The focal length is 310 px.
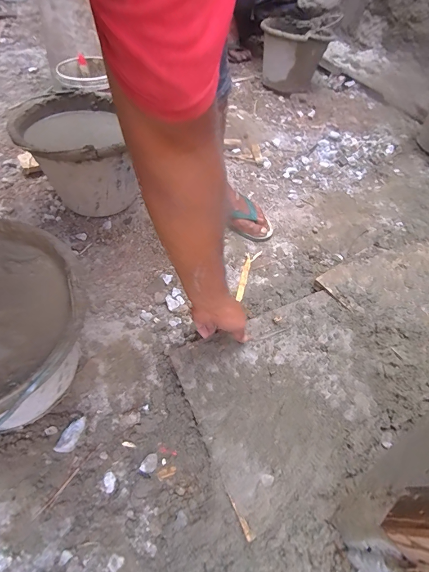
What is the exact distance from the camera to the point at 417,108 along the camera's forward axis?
129.5cm

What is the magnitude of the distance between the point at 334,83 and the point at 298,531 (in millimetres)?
1640

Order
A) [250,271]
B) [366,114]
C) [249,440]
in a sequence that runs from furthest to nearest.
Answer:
[366,114], [250,271], [249,440]

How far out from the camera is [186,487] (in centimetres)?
46.9

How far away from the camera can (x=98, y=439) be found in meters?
0.497

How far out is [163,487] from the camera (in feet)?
1.536

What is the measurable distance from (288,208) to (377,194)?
1.041ft

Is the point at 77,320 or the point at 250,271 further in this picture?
the point at 250,271

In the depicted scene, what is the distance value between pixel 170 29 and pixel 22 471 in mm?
559

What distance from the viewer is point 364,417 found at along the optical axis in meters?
0.519

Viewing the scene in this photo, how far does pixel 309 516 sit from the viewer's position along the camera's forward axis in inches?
17.21

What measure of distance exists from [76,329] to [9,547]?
0.303 meters

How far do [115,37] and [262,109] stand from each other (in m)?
1.228

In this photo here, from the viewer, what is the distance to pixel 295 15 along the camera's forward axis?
1344 millimetres

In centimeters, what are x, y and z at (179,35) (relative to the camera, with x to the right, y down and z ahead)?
(-2.2, -15.8, 19.7)

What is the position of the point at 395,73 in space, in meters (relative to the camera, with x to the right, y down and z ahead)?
(0.813, -0.954, 1.401)

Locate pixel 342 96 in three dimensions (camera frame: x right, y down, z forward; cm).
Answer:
(56.2, -83.2, 137.1)

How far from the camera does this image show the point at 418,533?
0.940ft

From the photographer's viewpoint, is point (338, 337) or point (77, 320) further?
point (338, 337)

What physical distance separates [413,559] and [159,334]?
468 mm

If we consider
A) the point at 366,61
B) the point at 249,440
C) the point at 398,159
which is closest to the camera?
the point at 249,440

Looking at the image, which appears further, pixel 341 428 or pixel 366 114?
pixel 366 114

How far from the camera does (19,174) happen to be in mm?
896
